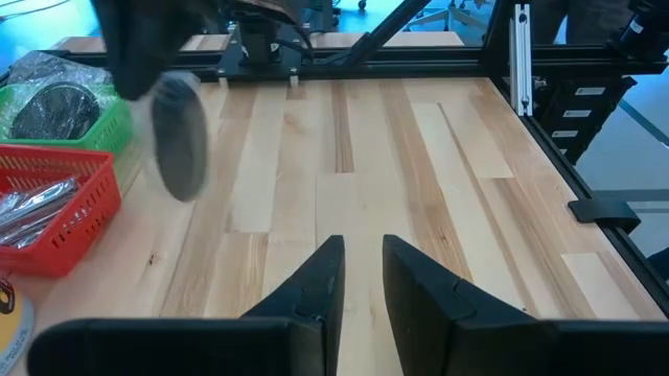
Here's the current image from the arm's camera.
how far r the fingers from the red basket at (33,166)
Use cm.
My estimate: 38.5 cm.
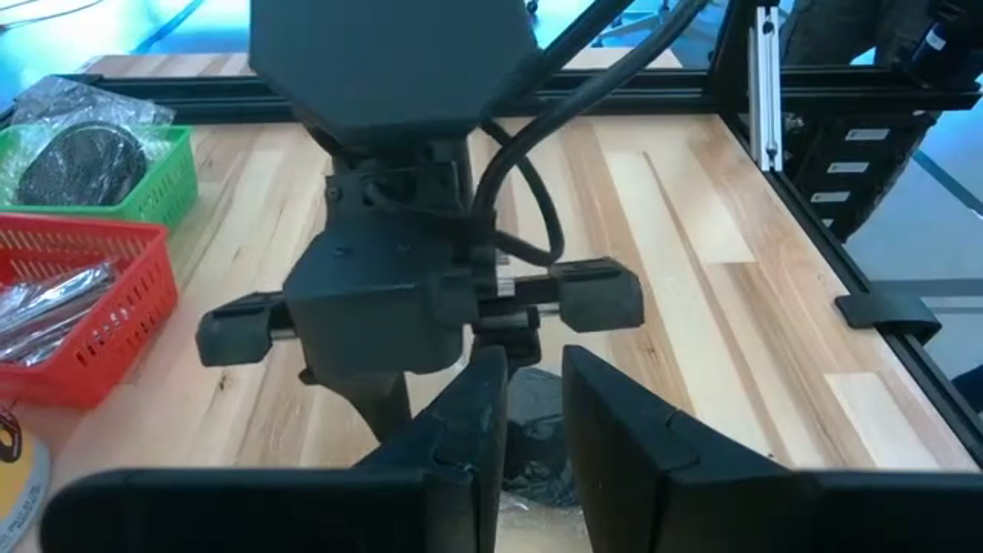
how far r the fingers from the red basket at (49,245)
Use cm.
My estimate: 38.5 cm.
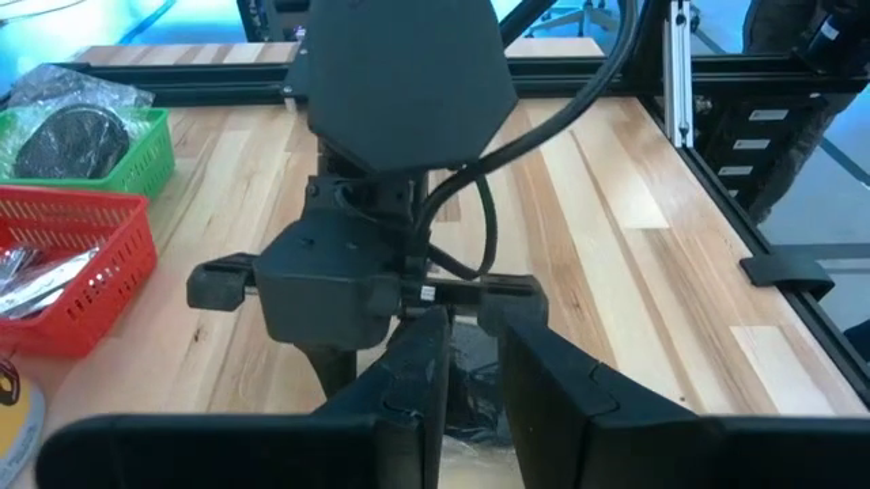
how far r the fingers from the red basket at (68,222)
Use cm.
My estimate: 37.0 cm.
